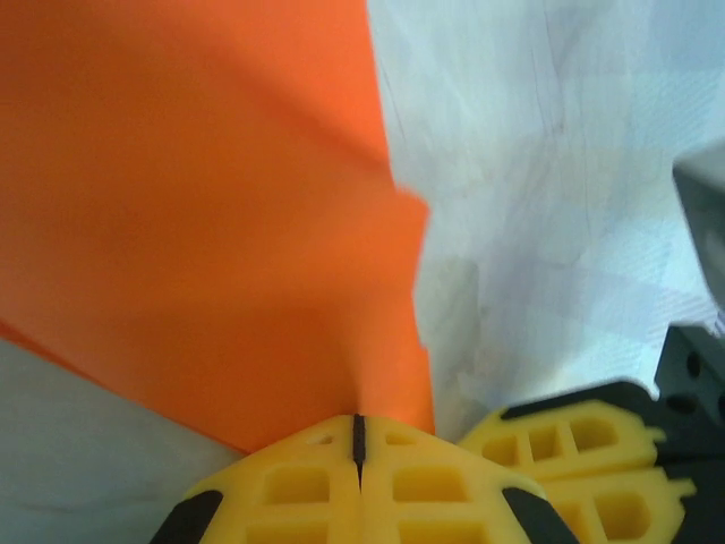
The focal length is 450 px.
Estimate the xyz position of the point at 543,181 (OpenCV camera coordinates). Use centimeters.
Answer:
(5.3, -2.6, 12.7)

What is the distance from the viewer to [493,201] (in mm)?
111

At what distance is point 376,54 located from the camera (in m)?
0.074

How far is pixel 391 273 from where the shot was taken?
0.091 m

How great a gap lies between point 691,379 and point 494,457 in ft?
0.191

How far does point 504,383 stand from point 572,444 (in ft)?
0.118

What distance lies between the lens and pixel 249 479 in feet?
0.218

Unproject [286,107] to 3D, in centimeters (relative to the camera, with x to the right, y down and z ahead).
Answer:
(-1.0, -2.5, 6.5)

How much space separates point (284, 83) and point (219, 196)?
0.019 metres

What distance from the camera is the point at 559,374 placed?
0.591 ft

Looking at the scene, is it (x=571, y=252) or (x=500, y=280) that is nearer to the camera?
(x=500, y=280)

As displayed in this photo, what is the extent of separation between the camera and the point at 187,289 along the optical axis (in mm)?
63

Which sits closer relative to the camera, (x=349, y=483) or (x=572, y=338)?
(x=349, y=483)

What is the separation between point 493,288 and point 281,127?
0.262 feet

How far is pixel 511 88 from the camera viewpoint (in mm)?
104

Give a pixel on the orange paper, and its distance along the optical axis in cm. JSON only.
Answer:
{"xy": [227, 227], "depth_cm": 6.4}

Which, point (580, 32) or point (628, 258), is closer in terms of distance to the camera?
point (580, 32)

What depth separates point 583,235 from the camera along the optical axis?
158 mm
